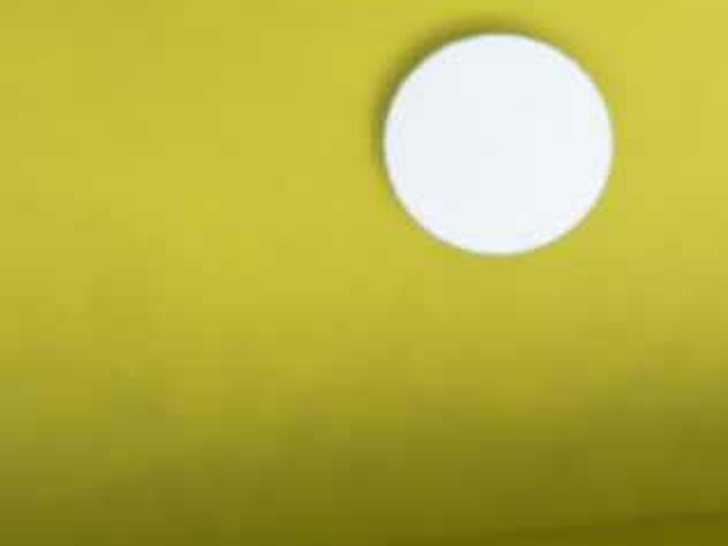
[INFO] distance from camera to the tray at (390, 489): 18.1 cm
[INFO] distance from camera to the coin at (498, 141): 16.7 cm
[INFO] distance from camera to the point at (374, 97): 16.8 cm
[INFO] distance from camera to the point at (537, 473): 18.0 cm
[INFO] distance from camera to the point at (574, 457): 17.9 cm
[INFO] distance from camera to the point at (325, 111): 16.9 cm
